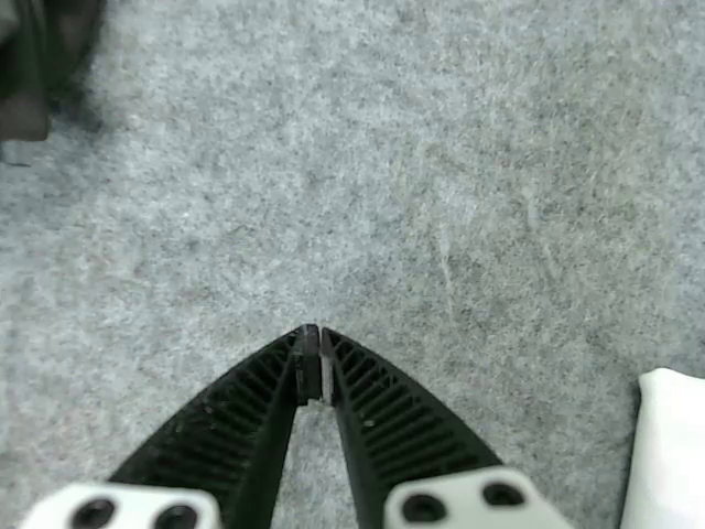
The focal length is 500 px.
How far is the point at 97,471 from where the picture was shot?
0.502 feet

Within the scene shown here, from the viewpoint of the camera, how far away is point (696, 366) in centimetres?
16.3

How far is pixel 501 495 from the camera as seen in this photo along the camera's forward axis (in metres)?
0.076
